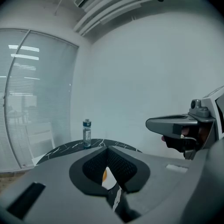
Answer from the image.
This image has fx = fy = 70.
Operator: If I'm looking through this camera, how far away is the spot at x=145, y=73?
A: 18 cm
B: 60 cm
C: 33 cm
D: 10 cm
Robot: B
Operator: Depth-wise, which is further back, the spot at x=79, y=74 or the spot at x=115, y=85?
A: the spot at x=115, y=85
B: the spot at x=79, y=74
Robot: B
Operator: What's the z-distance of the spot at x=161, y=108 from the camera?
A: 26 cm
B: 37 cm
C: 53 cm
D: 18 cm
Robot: C
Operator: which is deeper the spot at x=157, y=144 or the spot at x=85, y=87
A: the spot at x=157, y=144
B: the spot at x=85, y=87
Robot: B
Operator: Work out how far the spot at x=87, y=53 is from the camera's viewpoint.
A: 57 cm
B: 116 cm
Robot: B
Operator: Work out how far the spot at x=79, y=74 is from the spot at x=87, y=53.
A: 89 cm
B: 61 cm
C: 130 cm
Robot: B
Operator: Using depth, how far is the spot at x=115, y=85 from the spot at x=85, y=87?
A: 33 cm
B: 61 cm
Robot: B
